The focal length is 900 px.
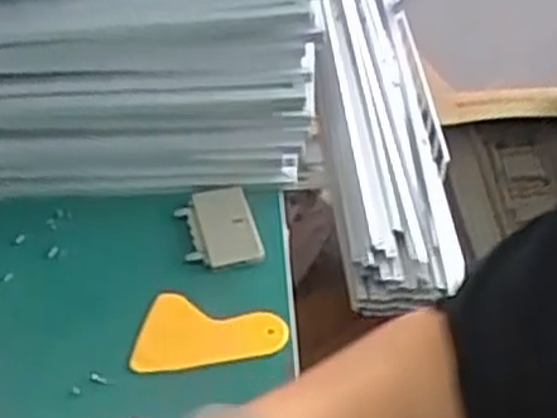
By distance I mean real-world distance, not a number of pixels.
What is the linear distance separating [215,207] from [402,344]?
295 millimetres

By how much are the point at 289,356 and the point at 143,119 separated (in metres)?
0.226

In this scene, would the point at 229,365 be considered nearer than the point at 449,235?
Yes

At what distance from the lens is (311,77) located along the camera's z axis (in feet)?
2.262

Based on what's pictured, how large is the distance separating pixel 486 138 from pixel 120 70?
786 mm

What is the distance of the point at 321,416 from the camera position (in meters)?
0.405

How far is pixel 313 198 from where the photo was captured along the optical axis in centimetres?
131.1

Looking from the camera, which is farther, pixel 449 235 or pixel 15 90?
pixel 449 235

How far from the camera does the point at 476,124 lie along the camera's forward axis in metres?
1.363

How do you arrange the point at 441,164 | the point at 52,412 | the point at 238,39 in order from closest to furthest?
the point at 52,412 → the point at 238,39 → the point at 441,164

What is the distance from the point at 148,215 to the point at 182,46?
140mm

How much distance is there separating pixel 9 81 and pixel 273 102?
207 millimetres

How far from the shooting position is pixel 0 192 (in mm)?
762

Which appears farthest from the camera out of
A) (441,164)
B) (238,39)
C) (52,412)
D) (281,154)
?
(441,164)

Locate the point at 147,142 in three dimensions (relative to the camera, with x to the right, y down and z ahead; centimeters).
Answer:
(-10.7, -5.5, 73.5)

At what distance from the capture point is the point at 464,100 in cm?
142.4

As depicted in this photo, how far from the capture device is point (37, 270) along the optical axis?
69.1 centimetres

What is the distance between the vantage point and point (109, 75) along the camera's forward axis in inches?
27.12

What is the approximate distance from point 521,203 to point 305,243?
1.036ft

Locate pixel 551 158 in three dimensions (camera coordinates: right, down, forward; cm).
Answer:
(39.4, -7.3, 134.2)

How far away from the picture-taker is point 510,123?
1364 millimetres

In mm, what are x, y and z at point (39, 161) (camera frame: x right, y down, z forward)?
(-198, -40, 741)

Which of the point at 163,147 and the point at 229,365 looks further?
the point at 163,147
